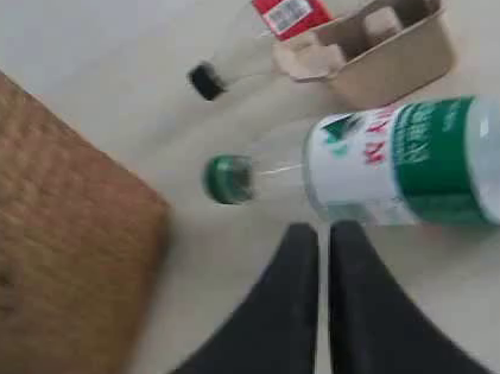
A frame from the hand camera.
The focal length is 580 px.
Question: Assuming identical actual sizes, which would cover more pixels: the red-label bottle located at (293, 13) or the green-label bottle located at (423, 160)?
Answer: The green-label bottle

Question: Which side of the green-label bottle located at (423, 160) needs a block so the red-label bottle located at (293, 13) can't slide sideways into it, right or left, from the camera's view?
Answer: Left

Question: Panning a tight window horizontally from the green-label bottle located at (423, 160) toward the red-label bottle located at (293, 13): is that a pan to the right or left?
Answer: Left

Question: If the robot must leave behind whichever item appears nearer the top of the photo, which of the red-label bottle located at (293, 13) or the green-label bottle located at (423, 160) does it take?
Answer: The green-label bottle

